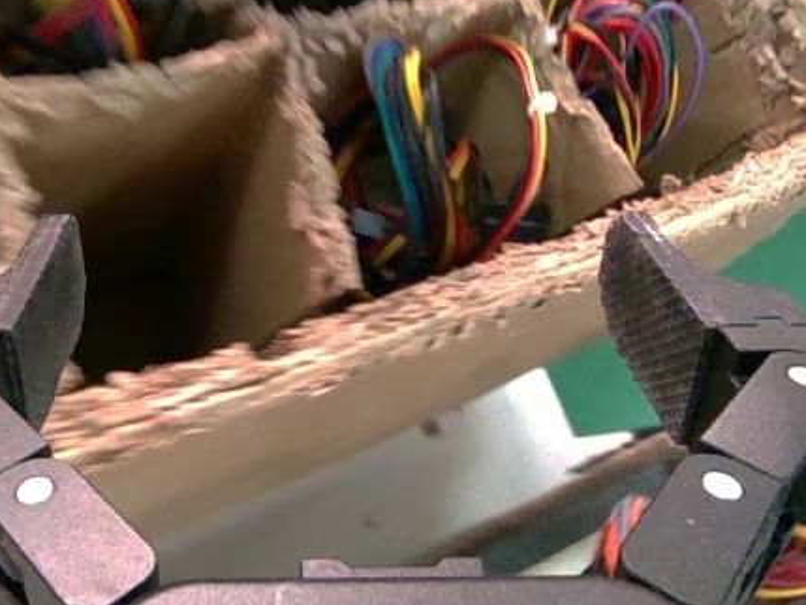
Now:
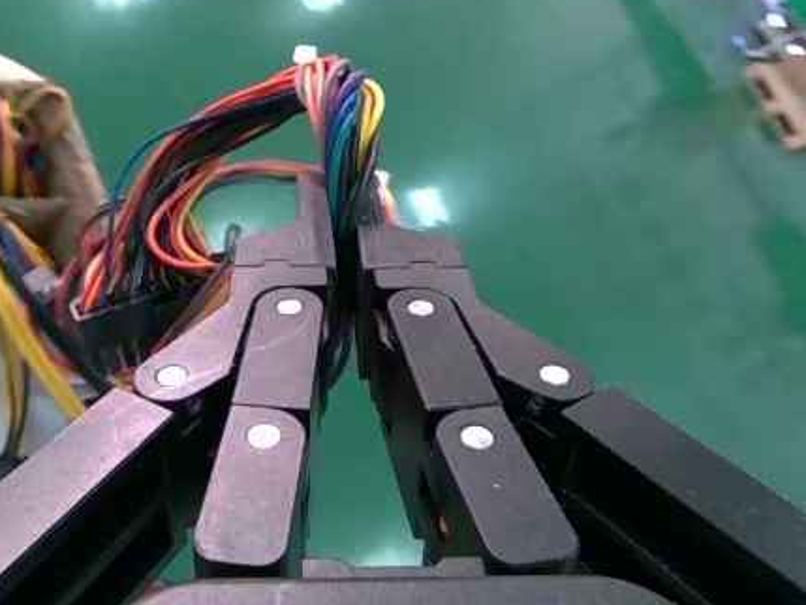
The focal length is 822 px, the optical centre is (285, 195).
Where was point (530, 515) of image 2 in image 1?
on the gripper
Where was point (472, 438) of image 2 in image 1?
on the gripper
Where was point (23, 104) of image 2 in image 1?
out of view
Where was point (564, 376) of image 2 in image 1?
on the gripper
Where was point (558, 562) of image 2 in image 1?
on the gripper
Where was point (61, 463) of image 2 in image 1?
on the gripper
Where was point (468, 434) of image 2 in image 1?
on the gripper
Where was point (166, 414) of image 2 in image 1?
on the gripper
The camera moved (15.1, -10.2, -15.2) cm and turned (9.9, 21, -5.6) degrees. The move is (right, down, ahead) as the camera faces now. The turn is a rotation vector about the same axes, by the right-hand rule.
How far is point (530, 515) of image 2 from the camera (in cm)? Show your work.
In image 1: it moves with the camera, so can't triangulate
Estimated depth: about 7.9 cm
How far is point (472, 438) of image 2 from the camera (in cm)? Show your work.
In image 1: it moves with the camera, so can't triangulate
Estimated depth: about 8.9 cm
